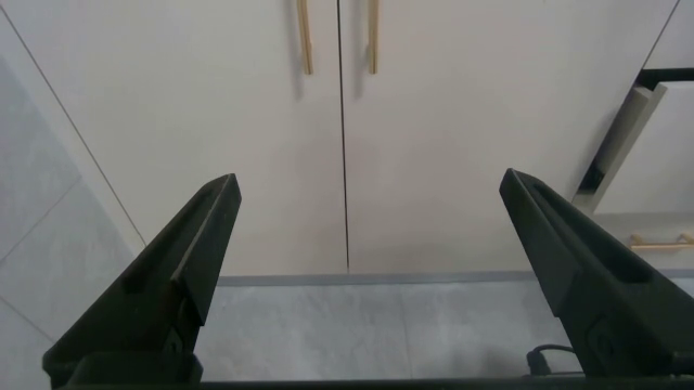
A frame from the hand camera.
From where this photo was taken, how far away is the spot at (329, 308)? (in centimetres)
The spot at (329, 308) sits about 74.4 centimetres away.
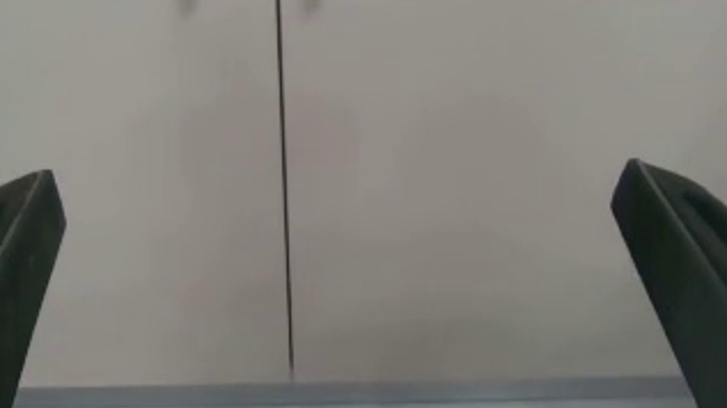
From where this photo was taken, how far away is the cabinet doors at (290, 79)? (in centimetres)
The cabinet doors at (290, 79) sits about 45.9 centimetres away.
